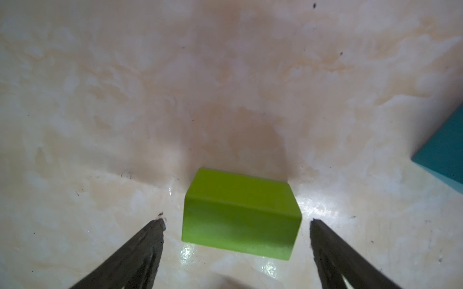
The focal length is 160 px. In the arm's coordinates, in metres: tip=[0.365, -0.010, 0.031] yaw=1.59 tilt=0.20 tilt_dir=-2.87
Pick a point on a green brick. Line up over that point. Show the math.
Green brick: at (241, 212)
Going straight down, the gripper lands at: (232, 229)
Error right in the picture ≈ 0.005 m
Error up in the picture ≈ 0.019 m
Picture right, in the arm's axes = (cos(yaw), sin(yaw)) = (cos(1.59), sin(1.59)) = (-0.019, 1.000)
Picture up, in the arm's axes = (-sin(yaw), cos(yaw)) = (-1.000, -0.019)
Move = error right * picture right + error up * picture up = 0.005 * (-0.019, 1.000) + 0.019 * (-1.000, -0.019) = (-0.019, 0.005) m
Goal = tip + move = (0.365, -0.010) + (-0.019, 0.005) = (0.346, -0.005) m
Distance to move = sqrt((-0.019)^2 + 0.005^2) = 0.01965 m
Lined up before moving (within 0.02 m)? 0.01965 < 0.02, so yes
